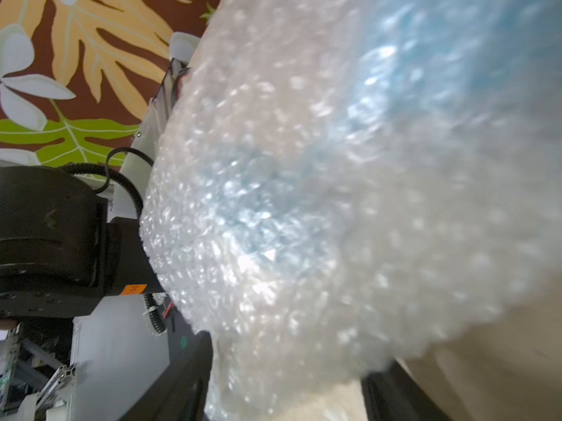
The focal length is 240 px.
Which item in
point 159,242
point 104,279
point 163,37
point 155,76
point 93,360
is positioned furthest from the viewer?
point 93,360

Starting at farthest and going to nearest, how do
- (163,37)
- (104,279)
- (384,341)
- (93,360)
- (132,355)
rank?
1. (93,360)
2. (163,37)
3. (132,355)
4. (104,279)
5. (384,341)

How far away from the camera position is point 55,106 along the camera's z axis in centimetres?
36.3

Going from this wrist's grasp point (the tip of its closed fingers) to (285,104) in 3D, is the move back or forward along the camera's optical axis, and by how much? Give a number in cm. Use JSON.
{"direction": "back", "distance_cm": 2.6}

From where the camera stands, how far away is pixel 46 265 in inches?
5.45

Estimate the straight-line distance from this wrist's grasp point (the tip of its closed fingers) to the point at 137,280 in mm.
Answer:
158

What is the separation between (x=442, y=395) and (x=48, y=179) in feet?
0.786

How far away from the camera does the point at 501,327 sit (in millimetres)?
84

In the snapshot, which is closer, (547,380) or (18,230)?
(547,380)

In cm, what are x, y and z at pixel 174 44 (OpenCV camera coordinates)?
(-16.4, -23.8, 36.2)

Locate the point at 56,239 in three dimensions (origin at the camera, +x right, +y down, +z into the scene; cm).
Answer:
(-13.8, 1.7, 14.6)

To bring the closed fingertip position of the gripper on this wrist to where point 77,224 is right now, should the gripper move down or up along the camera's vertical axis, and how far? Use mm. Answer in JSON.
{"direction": "up", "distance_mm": 42}

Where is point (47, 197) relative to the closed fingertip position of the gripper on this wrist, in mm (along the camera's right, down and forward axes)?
(-149, -58, 55)

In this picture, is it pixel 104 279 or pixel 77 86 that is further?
pixel 77 86

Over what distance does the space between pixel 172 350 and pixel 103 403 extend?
9.81 inches

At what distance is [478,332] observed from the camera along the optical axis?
88mm

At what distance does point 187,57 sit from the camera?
0.382 metres

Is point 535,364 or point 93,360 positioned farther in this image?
point 93,360

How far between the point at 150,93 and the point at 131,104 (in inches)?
1.42

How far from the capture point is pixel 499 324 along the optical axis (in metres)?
0.084

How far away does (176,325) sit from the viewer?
0.229m

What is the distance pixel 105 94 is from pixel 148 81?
2.68 inches

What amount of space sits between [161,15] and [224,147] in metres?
0.369

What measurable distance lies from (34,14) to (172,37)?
0.503 feet

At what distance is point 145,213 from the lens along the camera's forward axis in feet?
0.436

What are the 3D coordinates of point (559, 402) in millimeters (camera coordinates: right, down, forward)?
(86, 56, 73)

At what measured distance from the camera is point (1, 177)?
143 millimetres
